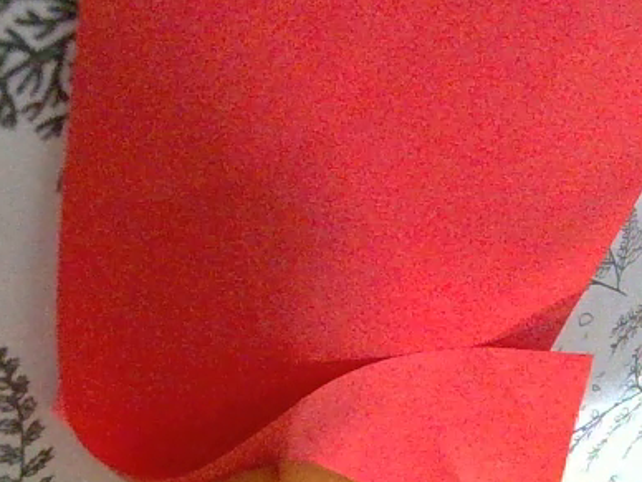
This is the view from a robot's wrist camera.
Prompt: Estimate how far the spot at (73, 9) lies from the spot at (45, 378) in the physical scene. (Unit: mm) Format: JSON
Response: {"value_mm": 34}

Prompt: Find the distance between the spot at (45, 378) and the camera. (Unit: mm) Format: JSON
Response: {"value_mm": 60}

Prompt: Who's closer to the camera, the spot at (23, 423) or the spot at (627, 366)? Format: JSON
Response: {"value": "spot at (23, 423)"}

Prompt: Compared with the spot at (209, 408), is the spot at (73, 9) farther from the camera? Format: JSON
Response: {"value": false}

